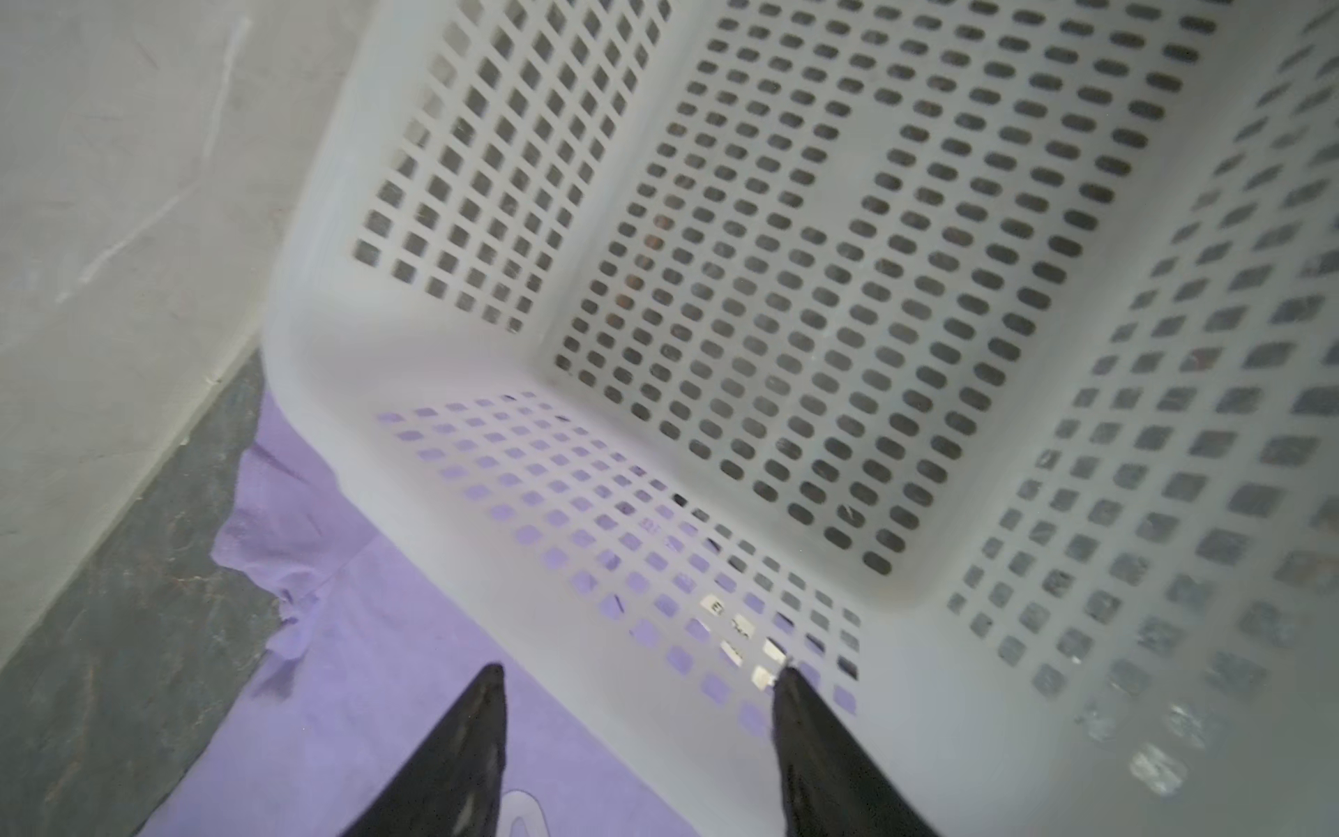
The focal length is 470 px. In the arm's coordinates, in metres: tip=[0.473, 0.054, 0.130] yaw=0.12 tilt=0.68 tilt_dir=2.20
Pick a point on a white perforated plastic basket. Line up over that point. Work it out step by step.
White perforated plastic basket: pixel (802, 329)
Where the gripper would land: (673, 644)
Error right in the picture ≈ 0.031 m
Error up in the picture ≈ 0.097 m
Picture right, in the arm's axes = (cos(yaw), sin(yaw)) = (cos(0.12), sin(0.12)) = (0.993, 0.120)
Picture up, in the arm's axes = (-sin(yaw), cos(yaw)) = (-0.120, 0.993)
Move = error right × picture right + error up × picture up = 0.031 × (0.993, 0.120) + 0.097 × (-0.120, 0.993) = (0.019, 0.100) m
Goal = tip + move = (0.473, 0.054) + (0.019, 0.100) = (0.492, 0.154) m
Length of the move = √(0.019² + 0.100²) = 0.102 m
Lined up before the move (within 0.02 m)? 0.102 ≥ 0.02, so no
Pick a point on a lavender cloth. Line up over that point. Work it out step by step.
Lavender cloth: pixel (379, 652)
Where the gripper would land: (673, 644)
Error right in the picture ≈ -0.200 m
Error up in the picture ≈ -0.052 m
Picture right, in the arm's axes = (cos(yaw), sin(yaw)) = (cos(0.12), sin(0.12)) = (0.993, 0.120)
Picture up, in the arm's axes = (-sin(yaw), cos(yaw)) = (-0.120, 0.993)
Move = error right × picture right + error up × picture up = -0.200 × (0.993, 0.120) + (-0.052) × (-0.120, 0.993) = (-0.192, -0.076) m
Goal = tip + move = (0.473, 0.054) + (-0.192, -0.076) = (0.281, -0.022) m
Length of the move = √((-0.192)² + (-0.076)²) = 0.206 m
Lined up before the move (within 0.02 m)? 0.206 ≥ 0.02, so no
